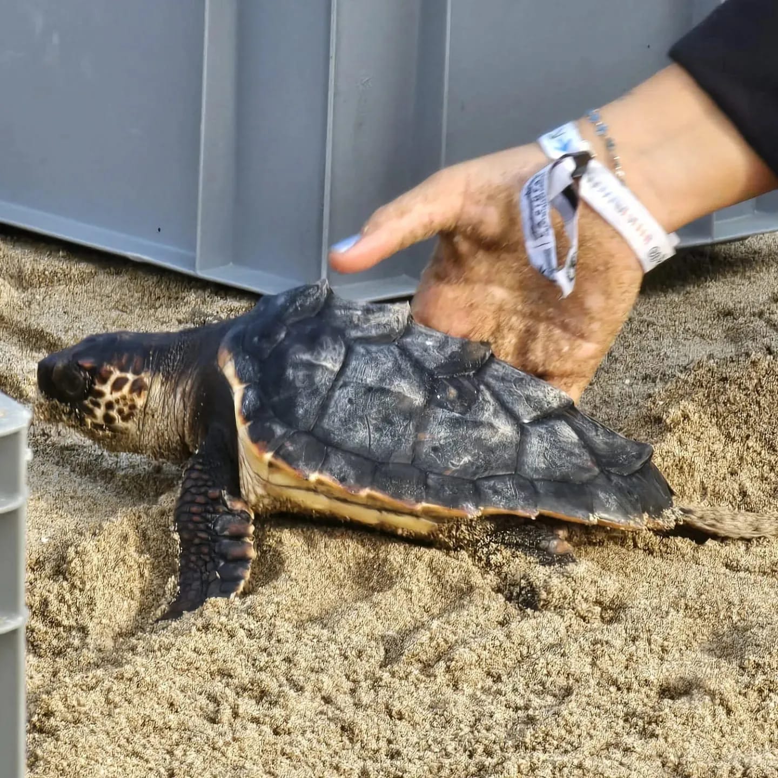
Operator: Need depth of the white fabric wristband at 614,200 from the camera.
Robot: 0.561 m
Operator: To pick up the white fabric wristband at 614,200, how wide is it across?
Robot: 0.015 m
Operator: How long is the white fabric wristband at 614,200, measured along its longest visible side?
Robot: 0.068 m
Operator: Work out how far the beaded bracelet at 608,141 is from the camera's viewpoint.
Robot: 0.567 m
